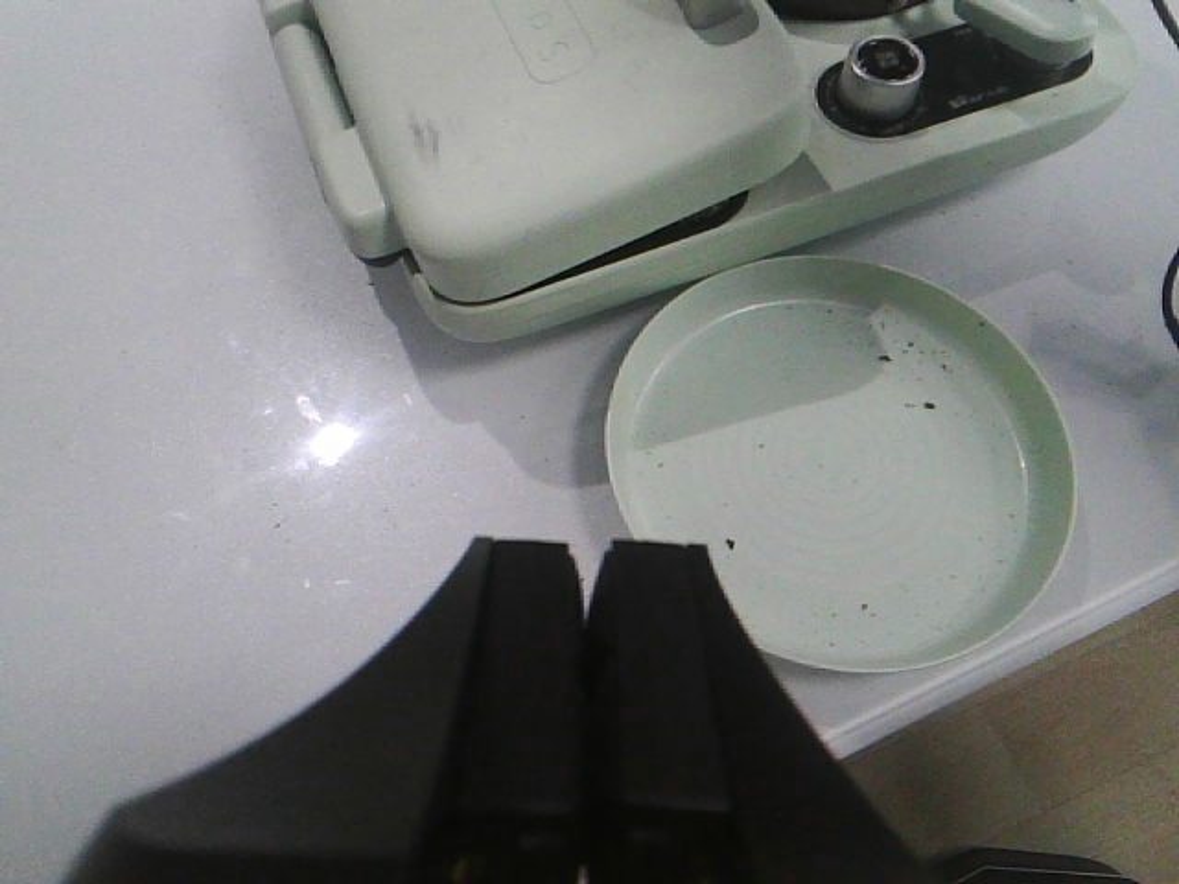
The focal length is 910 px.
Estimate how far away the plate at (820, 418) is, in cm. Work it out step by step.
Real span ≈ 18.5 cm
Edge pixels: (671, 303), (1020, 612)
Span in the image = √((1020 - 671)² + (612 - 303)²) = 466 px
Depth = focal length × real span / span in the image = 910 × 18.5 / 466 = 36.1 cm
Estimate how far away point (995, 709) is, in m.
1.082
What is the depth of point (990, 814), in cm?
102.6
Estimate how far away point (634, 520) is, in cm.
36.7
